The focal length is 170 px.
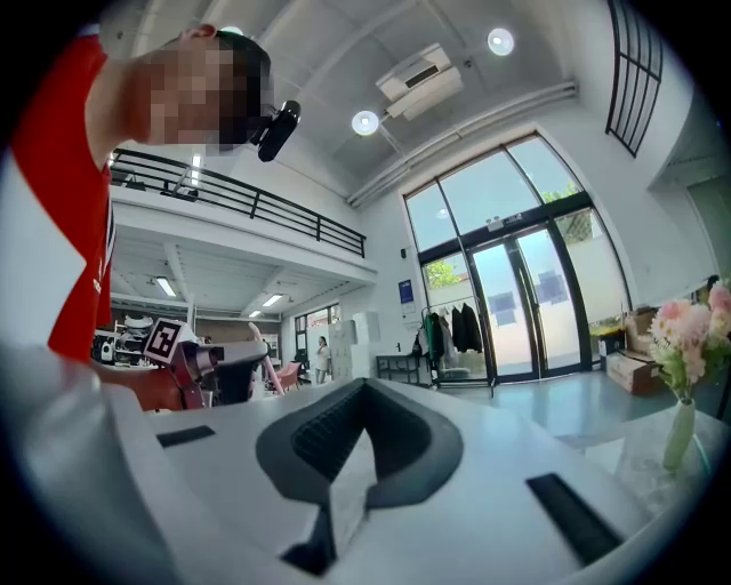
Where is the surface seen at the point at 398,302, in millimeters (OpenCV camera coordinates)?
(614, 204, 3475)

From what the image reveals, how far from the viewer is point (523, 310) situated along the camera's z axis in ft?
7.284

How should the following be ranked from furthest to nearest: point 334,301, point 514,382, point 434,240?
point 334,301 > point 434,240 > point 514,382

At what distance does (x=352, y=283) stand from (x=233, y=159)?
3.919m

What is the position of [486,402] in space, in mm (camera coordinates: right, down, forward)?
(1597, 1497, 1826)

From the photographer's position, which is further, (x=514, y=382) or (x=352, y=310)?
(x=352, y=310)

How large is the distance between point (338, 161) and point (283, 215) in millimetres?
2589

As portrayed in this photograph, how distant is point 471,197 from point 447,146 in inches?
53.06

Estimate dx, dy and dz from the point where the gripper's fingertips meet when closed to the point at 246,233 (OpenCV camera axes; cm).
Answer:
(-178.9, -91.8, 205.3)

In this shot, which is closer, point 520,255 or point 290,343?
point 520,255

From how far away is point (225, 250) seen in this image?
6.589 ft

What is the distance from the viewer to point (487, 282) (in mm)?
2685

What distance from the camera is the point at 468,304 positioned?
2758mm

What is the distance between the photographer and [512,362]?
221.3 centimetres

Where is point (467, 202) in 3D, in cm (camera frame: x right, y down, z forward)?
(206.5, -185.5, 304.5)

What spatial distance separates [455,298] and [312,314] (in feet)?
15.349

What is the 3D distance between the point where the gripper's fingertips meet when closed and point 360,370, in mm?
3624

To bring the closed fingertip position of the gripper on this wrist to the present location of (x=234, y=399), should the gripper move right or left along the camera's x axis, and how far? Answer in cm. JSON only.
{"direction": "left", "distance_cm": 20.3}

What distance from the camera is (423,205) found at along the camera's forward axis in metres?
3.764

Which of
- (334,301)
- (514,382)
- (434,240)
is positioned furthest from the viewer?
(334,301)

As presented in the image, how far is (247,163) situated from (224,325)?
5449 millimetres

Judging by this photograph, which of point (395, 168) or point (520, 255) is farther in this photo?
point (395, 168)

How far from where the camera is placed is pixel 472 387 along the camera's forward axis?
8.063ft

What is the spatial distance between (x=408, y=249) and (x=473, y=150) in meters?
2.705

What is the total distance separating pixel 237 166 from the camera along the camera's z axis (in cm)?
245.5

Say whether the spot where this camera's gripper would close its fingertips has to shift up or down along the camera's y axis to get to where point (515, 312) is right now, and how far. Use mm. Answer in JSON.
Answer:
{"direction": "down", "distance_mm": 278}

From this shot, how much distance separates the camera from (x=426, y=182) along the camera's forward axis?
3.689 metres
